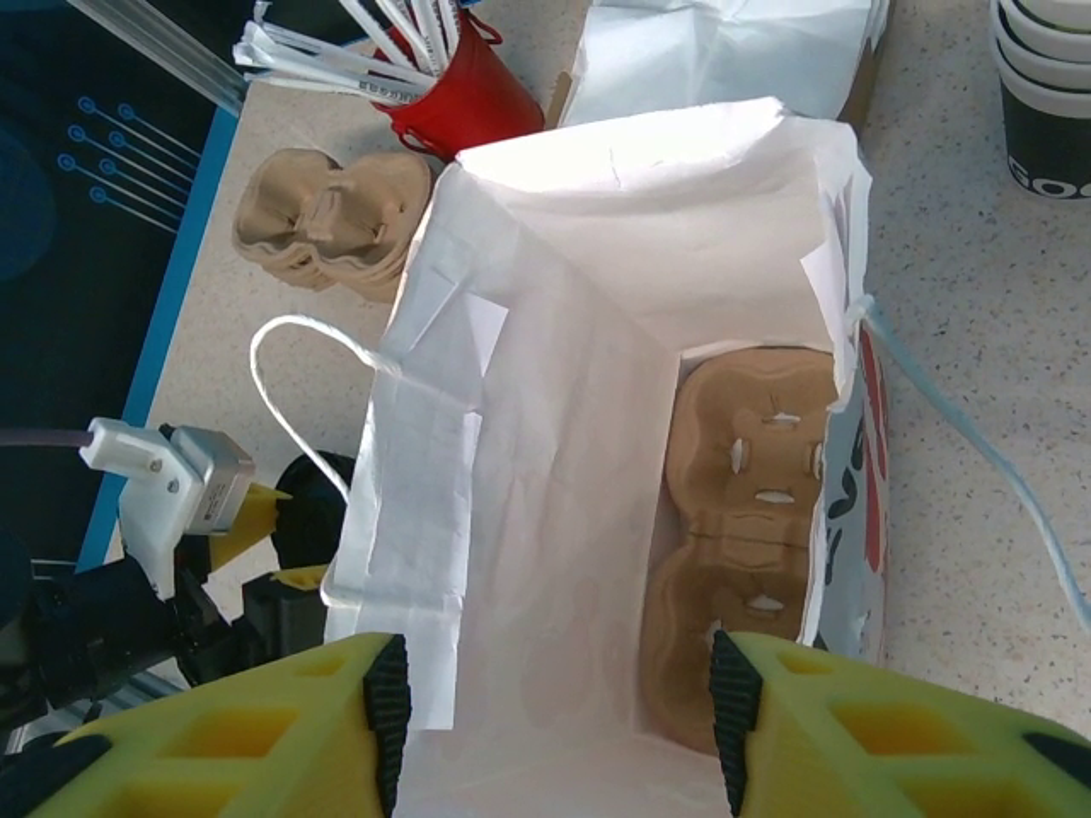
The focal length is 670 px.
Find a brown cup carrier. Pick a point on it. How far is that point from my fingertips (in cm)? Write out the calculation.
Where the fingertips would meet: pixel (557, 663), depth ≈ 9.3 cm
Brown cup carrier: pixel (759, 512), depth ≈ 35.8 cm
Forward = object depth - fingertip depth = 35.8 - 9.3 = 26.5 cm
Right of the fingertips ≈ 11.2 cm
Down from the fingertips ≈ 1.7 cm
Distance = √(forward² + right² + down²) = √(26.5² + 11.2² + 1.7²) = 28.8 cm
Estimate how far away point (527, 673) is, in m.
0.27
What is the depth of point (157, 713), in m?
0.07
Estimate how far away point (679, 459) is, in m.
0.39
